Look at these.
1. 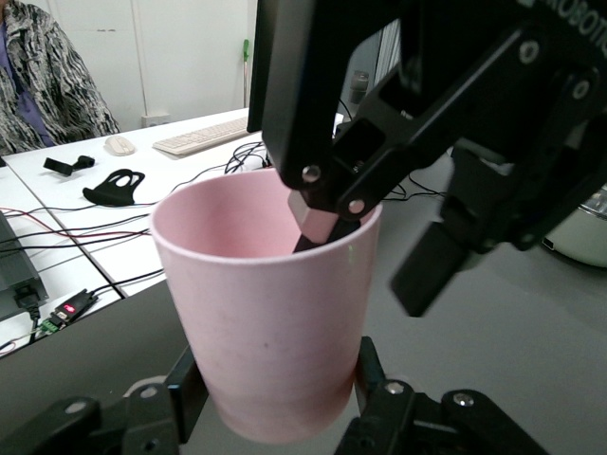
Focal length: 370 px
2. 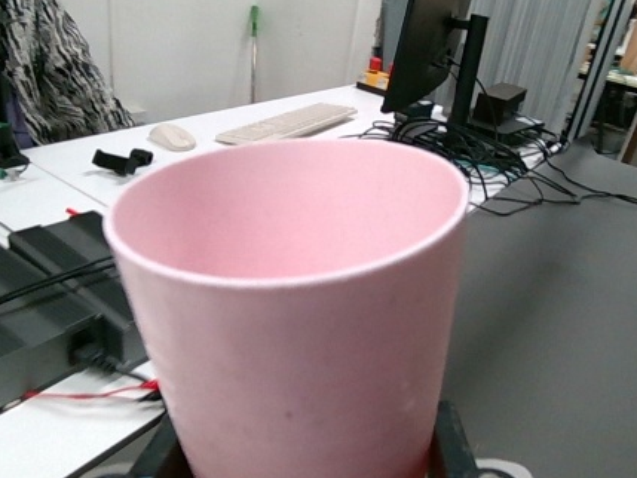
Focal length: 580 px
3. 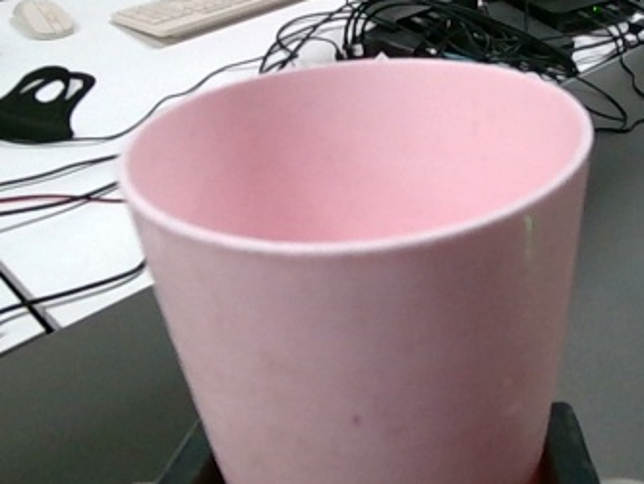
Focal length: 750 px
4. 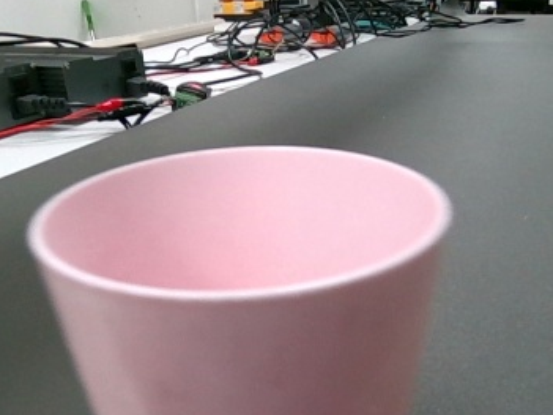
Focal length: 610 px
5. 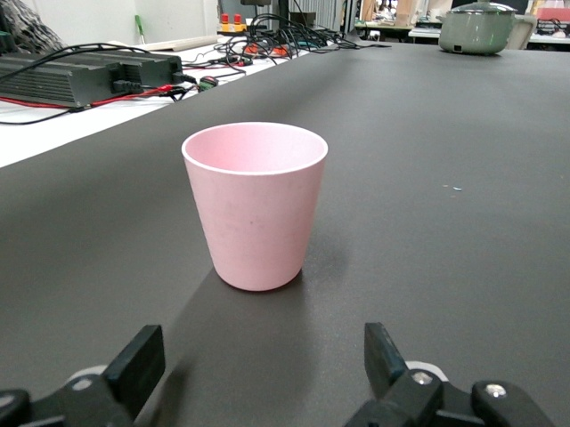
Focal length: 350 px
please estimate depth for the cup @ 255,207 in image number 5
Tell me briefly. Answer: Somewhere near 16.3 centimeters.
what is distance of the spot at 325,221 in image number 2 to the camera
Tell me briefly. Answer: 15.2 centimeters or so.
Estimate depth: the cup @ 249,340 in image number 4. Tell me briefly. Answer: I'd say 8.4 centimeters.
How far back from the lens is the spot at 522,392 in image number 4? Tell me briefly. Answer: Approximately 18.4 centimeters.
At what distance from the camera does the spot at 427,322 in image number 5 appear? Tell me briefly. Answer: About 18.6 centimeters from the camera.
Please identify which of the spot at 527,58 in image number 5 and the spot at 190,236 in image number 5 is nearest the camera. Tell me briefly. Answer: The spot at 190,236 in image number 5 is closer to the camera.
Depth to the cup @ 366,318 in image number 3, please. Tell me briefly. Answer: Depth: 8.7 centimeters.
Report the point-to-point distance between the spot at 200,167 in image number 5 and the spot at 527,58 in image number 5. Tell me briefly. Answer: roughly 153.4 centimeters
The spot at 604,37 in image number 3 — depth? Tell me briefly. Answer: I'd say 121.2 centimeters.
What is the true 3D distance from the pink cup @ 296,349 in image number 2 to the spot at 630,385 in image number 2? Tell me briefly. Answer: ~72.5 centimeters
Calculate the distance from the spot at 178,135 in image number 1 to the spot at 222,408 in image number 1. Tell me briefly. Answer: Just about 120.8 centimeters.
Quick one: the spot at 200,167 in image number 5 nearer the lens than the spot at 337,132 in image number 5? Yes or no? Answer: yes
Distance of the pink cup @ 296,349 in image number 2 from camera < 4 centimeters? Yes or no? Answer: no
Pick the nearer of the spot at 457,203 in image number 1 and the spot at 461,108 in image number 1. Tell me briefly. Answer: The spot at 461,108 in image number 1 is nearer the lens.
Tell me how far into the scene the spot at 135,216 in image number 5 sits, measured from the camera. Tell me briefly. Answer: That's 27.3 centimeters.
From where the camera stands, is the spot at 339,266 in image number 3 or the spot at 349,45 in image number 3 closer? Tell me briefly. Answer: The spot at 339,266 in image number 3 is closer.
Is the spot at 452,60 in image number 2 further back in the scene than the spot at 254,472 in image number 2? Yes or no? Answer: yes
